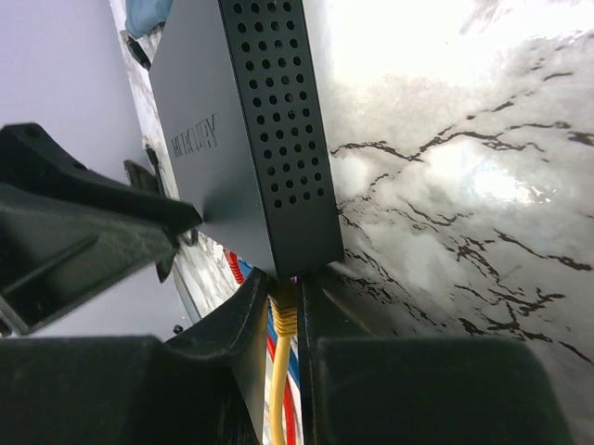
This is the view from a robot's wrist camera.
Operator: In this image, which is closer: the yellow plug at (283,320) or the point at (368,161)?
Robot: the point at (368,161)
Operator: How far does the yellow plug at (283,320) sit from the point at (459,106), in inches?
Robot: 3.7 in
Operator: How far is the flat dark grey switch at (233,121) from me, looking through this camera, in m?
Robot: 0.110 m
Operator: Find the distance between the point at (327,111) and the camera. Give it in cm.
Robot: 11.0 cm
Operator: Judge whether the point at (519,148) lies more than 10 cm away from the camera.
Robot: no
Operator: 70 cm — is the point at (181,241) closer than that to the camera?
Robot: yes
